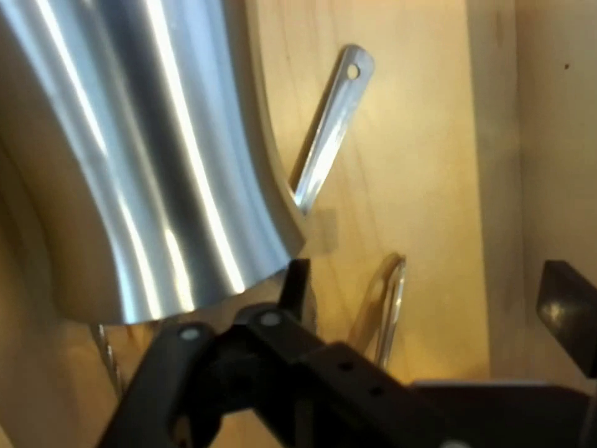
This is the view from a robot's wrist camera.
Pixel x=404, y=60 appears at a camera distance of 0.22 metres.
By my estimate, pixel x=563, y=33 is 0.21 metres from the camera.
By my estimate, the thin metal handle @ x=393, y=305 is 0.25 metres from the camera.
Seen from the camera, pixel x=291, y=316 lies at a depth of 0.12 metres.
